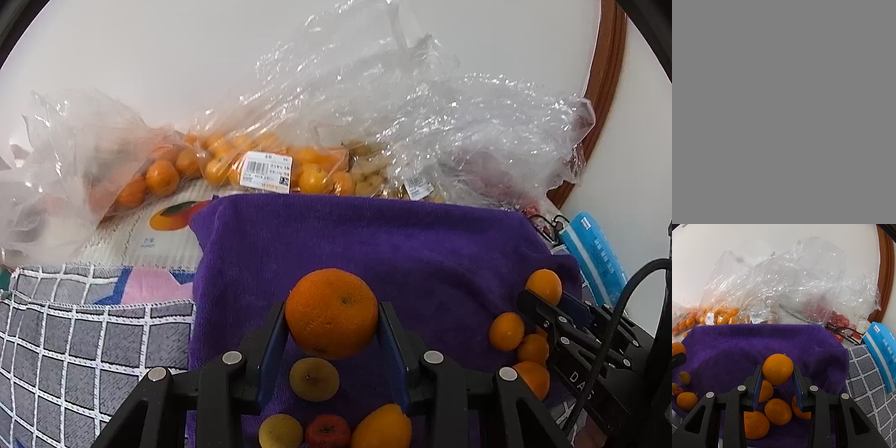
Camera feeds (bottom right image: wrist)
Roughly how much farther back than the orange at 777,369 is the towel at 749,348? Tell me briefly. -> Roughly 10.5 cm farther from the camera.
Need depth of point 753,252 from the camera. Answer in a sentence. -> The depth is 24.2 cm.
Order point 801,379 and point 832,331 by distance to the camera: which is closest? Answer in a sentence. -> That would be point 801,379.
